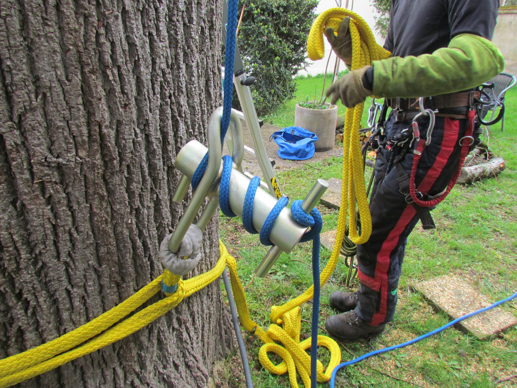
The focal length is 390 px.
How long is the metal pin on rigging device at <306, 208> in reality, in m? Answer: That's around 0.218 metres.
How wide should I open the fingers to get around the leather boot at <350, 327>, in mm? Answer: 125 millimetres or so.
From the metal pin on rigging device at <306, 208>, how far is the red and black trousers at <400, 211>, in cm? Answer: Roughly 88.1 centimetres in a straight line.
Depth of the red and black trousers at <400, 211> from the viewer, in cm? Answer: About 149.9 centimetres from the camera.
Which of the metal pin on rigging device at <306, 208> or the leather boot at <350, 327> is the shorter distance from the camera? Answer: That's the metal pin on rigging device.
